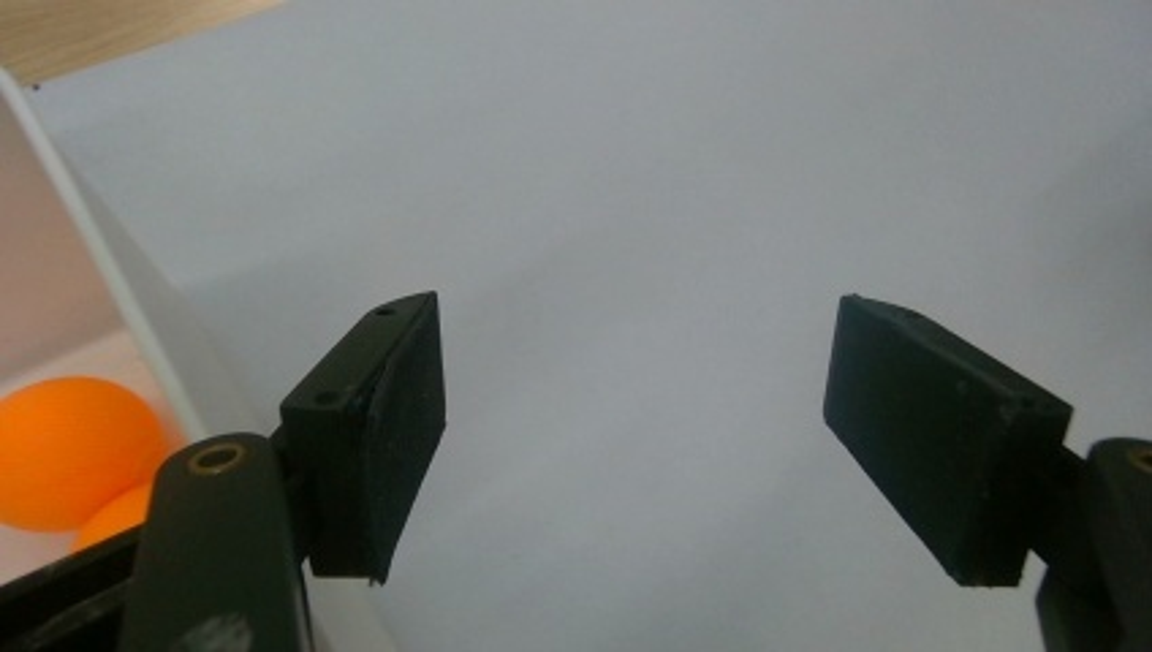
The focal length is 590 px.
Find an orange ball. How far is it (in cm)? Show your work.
Location: (82, 436)
Endpoints: (84, 378), (84, 522)
Span in the image = 522 - 378 = 144 px
True span ~ 3.7 cm
Depth = focal length * true span / span in the image = 590 * 3.7 / 144 = 15.2 cm
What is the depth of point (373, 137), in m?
0.243
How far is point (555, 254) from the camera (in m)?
0.234
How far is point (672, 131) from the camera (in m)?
0.269
